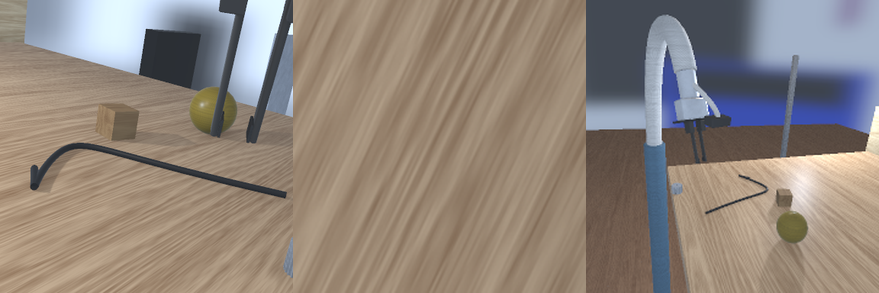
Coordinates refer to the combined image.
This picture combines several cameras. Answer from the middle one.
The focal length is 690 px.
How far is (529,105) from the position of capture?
0.674 ft

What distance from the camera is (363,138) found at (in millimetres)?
202

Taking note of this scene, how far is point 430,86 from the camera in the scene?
7.96 inches

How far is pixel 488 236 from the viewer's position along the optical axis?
0.21 meters

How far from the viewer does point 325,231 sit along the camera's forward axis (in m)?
0.20

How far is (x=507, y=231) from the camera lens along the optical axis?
0.21 metres
